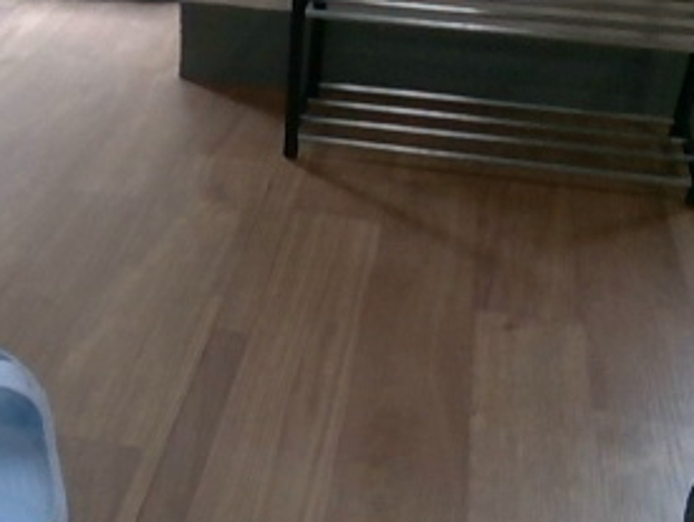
(1) Say the depth of the surface at (644, 477).
Solution: Roughly 2.8 ft
(2) closer to camera: the surface at (112, 283) or the surface at (652, 132)?
Solution: The surface at (112, 283)
(3) the depth at the surface at (49, 147)?
Solution: Roughly 4.2 ft
(4) Range to the surface at (294, 470)?
Solution: Roughly 2.7 ft
(5) Where along the depth axis is the surface at (329, 124), counting from the camera?
Solution: Roughly 4.6 ft
(6) Estimate the distance from the camera to the surface at (382, 175).
Solution: Roughly 4.2 ft
